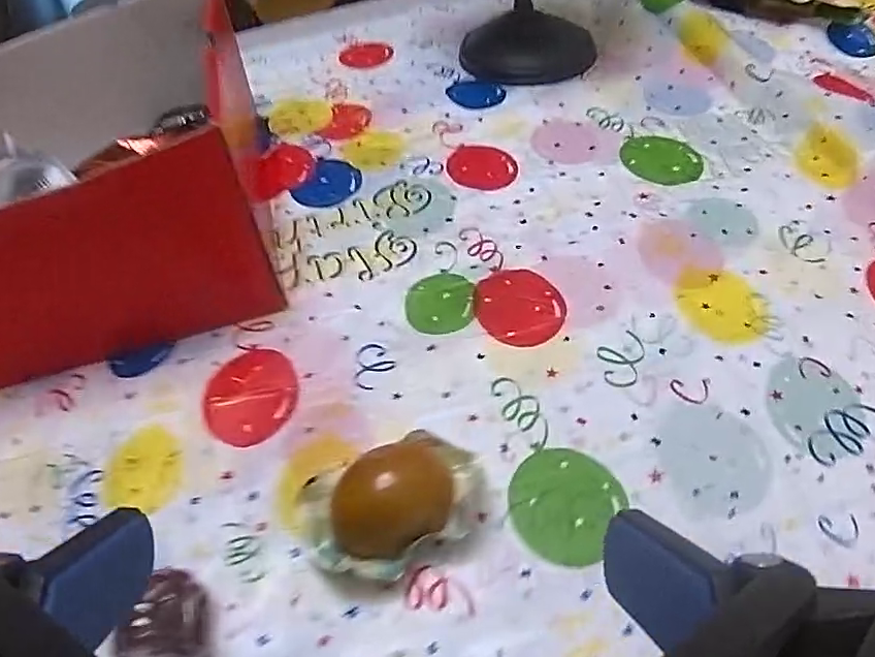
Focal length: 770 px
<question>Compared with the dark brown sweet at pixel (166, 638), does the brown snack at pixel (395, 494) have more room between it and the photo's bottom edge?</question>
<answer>Yes</answer>
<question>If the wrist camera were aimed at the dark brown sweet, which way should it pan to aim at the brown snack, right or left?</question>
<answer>Right</answer>
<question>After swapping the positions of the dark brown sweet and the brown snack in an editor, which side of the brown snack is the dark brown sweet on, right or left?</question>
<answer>Right</answer>
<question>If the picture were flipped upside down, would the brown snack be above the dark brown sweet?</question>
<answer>No</answer>
